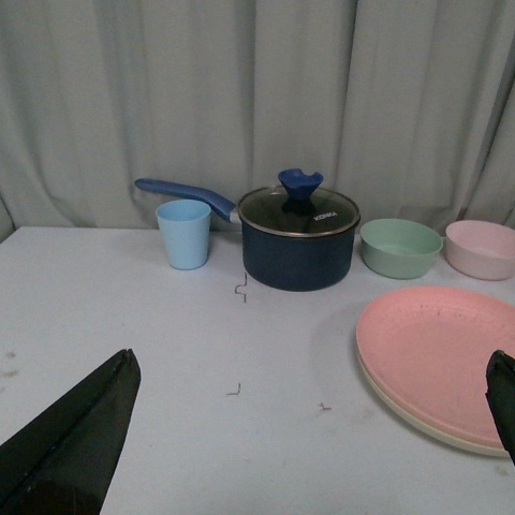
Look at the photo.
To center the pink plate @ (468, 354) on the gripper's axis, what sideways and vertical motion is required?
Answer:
right: 0.215 metres, then down: 0.250 metres
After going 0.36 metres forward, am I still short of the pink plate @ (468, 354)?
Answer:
no
